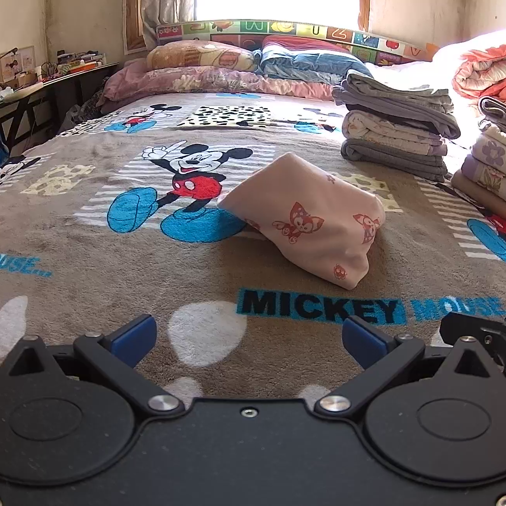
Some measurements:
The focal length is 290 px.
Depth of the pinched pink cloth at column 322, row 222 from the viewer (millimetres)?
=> ~284 millimetres
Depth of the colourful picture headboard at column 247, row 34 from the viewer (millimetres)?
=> ~1381 millimetres
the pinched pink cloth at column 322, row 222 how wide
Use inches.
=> ~3.9 inches
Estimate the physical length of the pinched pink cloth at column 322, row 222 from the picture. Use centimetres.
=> ~15.4 centimetres
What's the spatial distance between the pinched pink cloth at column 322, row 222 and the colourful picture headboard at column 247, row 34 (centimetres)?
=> ~167.6 centimetres
